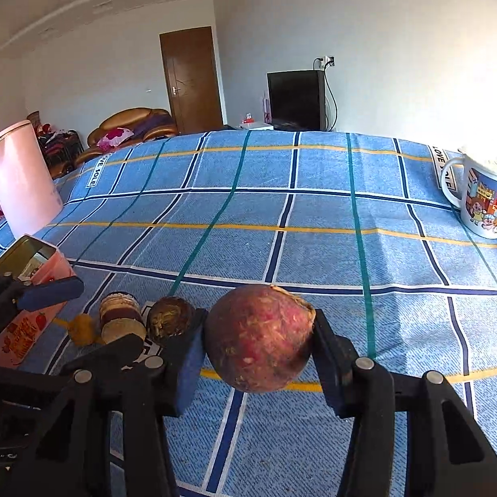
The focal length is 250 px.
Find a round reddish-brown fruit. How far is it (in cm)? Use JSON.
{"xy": [260, 338], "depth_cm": 8.7}
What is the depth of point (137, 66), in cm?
280.8
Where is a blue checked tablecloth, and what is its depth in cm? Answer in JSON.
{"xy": [335, 247], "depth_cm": 22.0}
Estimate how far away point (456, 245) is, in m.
0.206
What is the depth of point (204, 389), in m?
0.132
